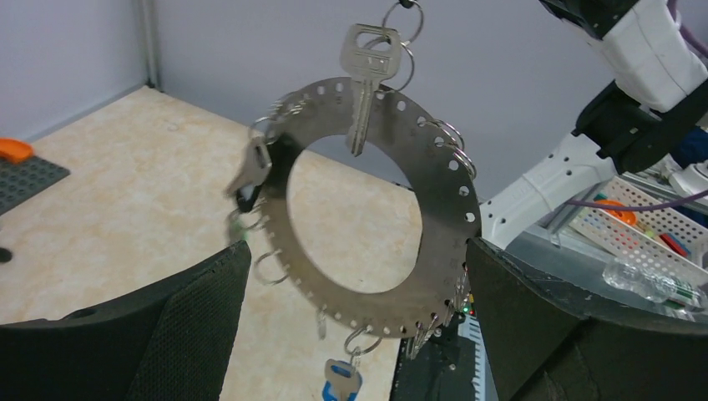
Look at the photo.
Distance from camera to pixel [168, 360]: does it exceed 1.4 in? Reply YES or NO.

YES

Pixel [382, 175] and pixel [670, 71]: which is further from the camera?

It's pixel [382, 175].

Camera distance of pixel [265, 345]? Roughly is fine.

Somewhere near 19 in.

